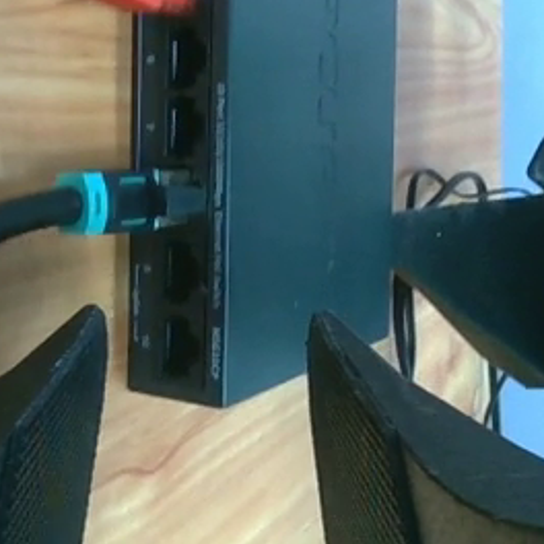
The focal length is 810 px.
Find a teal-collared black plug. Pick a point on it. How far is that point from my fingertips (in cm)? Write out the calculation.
Where the fingertips would meet: pixel (203, 335), depth ≈ 14.9 cm
Teal-collared black plug: pixel (124, 202), depth ≈ 14.8 cm
Forward = object depth - fingertip depth = 14.8 - 14.9 = -0.1 cm
Right of the fingertips ≈ -1.4 cm
Down from the fingertips ≈ -2.4 cm
Straight-line distance = sqrt(forward^2 + right^2 + down^2) = sqrt((-0.1)^2 + (-1.4)^2 + (-2.4)^2) = 2.8 cm
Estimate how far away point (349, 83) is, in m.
0.216
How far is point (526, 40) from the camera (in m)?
0.505
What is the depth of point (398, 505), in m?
0.080
